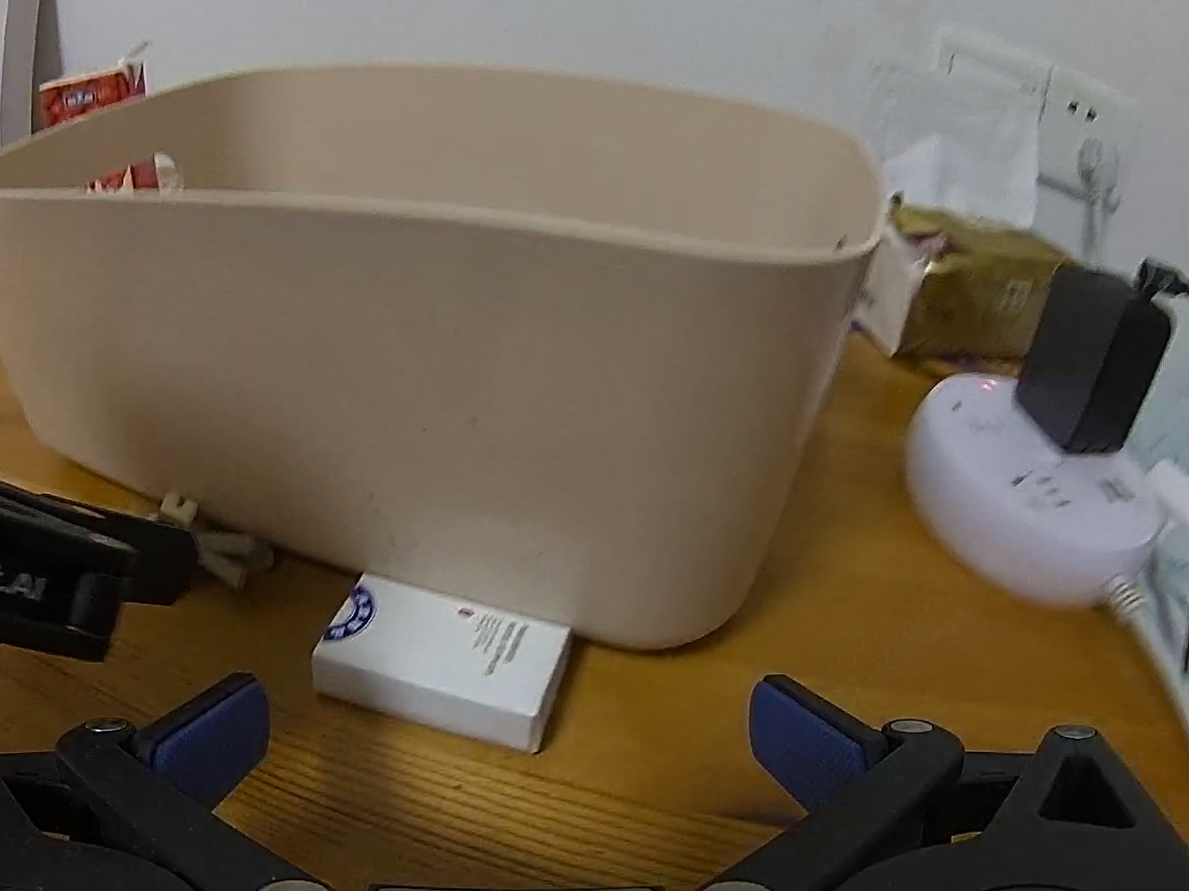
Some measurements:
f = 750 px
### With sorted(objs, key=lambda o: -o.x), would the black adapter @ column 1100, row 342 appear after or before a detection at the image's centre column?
Before.

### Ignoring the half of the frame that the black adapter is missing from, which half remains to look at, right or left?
Right.

